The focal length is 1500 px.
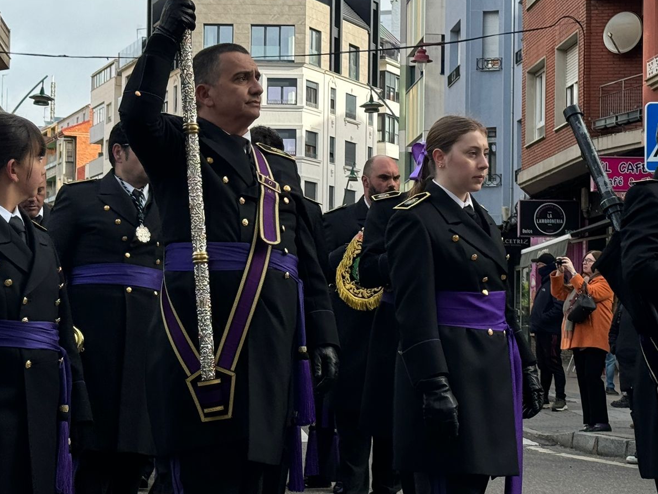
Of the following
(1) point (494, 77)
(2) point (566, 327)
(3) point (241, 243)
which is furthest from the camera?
(1) point (494, 77)

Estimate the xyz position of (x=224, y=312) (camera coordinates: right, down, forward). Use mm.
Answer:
(-361, 226, 5223)

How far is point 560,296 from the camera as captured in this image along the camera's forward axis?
16.9m

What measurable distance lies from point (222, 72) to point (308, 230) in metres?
0.67

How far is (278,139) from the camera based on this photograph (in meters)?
7.27

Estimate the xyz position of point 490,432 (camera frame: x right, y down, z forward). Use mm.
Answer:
(632, 726, 5904)

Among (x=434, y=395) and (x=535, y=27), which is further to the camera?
(x=535, y=27)

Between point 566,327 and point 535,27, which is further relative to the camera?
point 535,27

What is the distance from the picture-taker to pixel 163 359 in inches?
208

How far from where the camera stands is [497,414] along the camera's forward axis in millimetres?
5966

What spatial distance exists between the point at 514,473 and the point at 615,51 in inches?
970

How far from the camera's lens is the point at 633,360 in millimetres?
8041

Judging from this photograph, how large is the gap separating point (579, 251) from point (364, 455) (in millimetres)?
26678

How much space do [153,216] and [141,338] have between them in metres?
0.63

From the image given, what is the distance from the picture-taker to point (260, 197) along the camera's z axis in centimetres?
539

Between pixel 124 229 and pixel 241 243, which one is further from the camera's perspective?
pixel 124 229

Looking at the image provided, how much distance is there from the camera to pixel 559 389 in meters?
18.9

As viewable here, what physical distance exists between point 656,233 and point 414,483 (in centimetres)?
158

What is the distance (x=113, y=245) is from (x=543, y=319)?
1109 cm

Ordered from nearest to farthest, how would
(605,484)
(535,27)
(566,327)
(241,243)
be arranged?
(241,243), (605,484), (566,327), (535,27)

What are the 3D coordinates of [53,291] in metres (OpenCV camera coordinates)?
(-0.99, 0.16, 5.41)

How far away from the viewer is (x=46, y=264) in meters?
5.39

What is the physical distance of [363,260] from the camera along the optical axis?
7.34 meters
